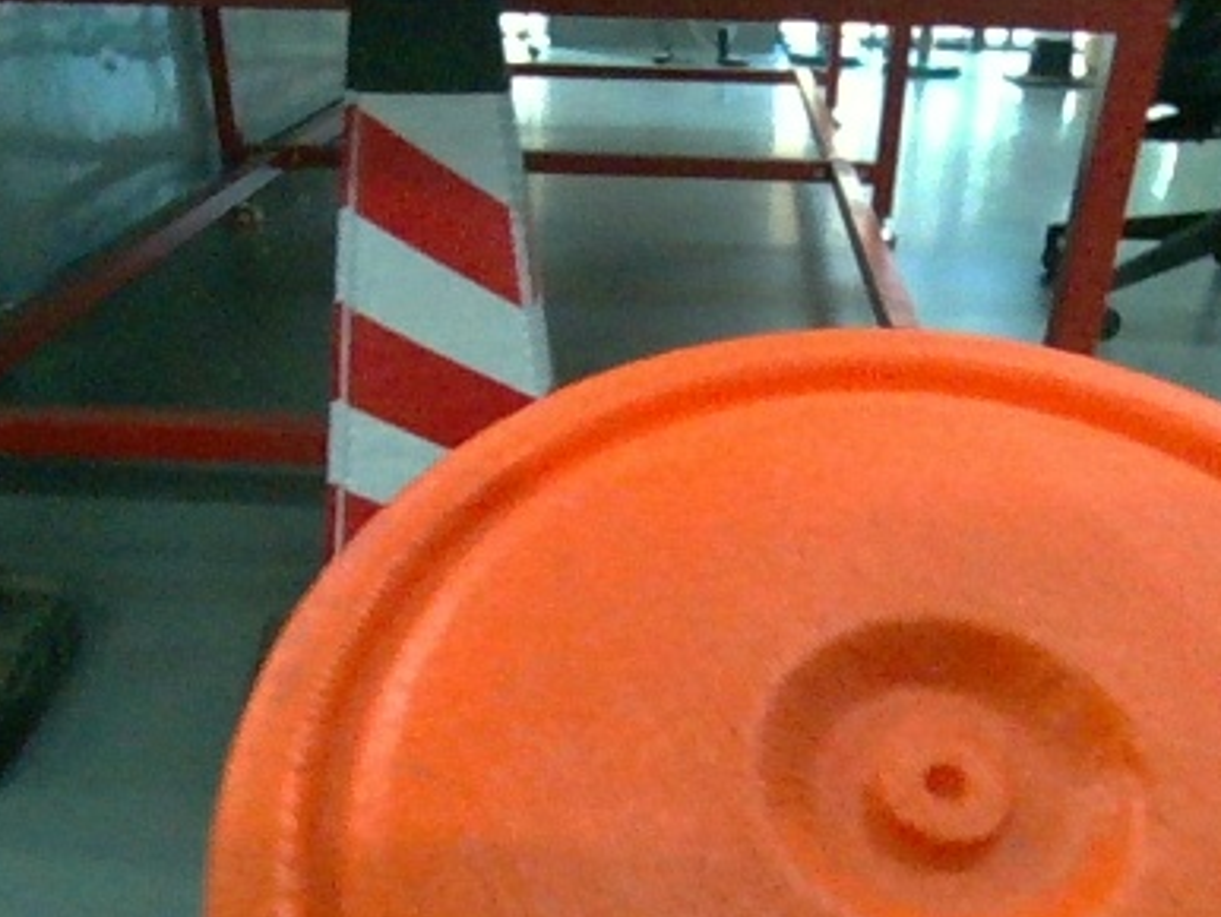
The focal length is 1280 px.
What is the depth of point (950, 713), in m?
0.08
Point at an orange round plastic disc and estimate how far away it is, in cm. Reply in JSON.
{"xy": [899, 845], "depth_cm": 7.7}
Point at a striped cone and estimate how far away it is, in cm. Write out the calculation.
Position in the image: (441, 349)
Opposite edges: (343, 194), (520, 194)
Size in the image = 520 - 343 = 177 px
Actual size ≈ 11.7 cm
Depth = focal length × actual size / size in the image = 1280 × 11.7 / 177 = 84.6 cm
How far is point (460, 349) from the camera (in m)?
0.89
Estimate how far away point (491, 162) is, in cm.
85.1
